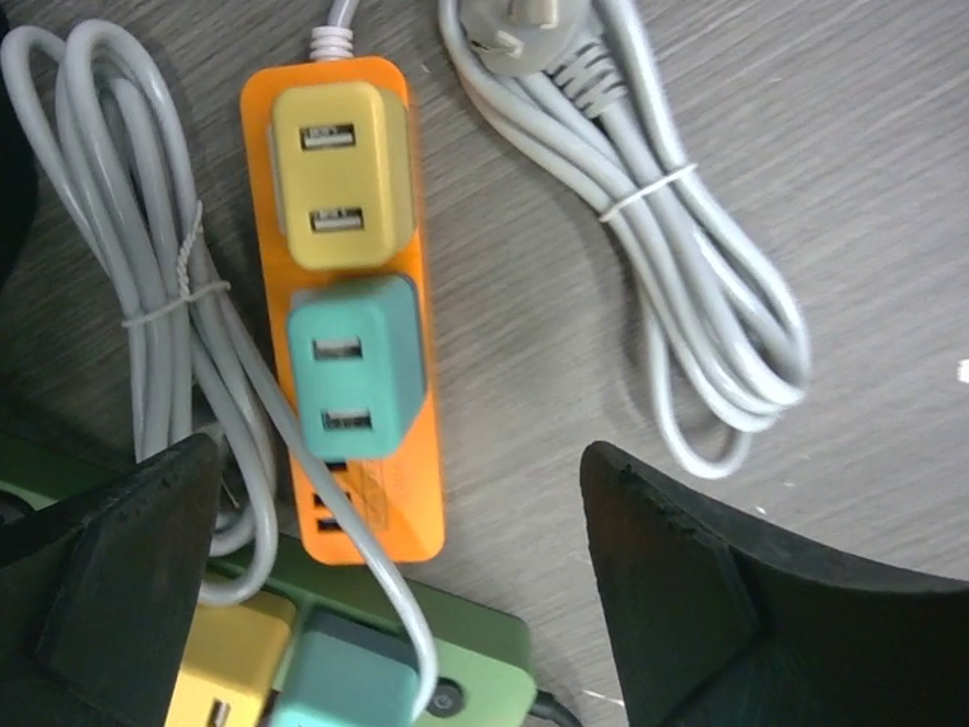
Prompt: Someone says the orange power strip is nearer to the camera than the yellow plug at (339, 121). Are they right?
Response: No

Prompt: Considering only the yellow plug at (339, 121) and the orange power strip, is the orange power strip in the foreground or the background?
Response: The background

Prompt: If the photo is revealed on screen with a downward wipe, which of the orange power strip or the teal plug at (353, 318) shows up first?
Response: The teal plug

